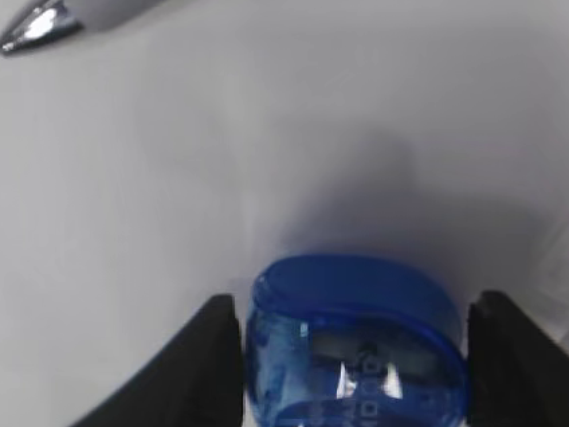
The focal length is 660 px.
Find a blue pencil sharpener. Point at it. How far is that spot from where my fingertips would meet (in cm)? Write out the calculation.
Where the fingertips would meet: at (352, 313), depth ≈ 12.1 cm
Blue pencil sharpener: at (357, 367), depth ≈ 10.9 cm
Forward = object depth - fingertip depth = 10.9 - 12.1 = -1.2 cm
Right of the fingertips ≈ 0.1 cm
Down from the fingertips ≈ 0.6 cm
Distance = sqrt(forward^2 + right^2 + down^2) = sqrt((-1.2)^2 + 0.1^2 + 0.6^2) = 1.3 cm
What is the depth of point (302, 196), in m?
0.120
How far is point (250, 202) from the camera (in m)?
0.121
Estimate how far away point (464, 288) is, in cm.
12.5
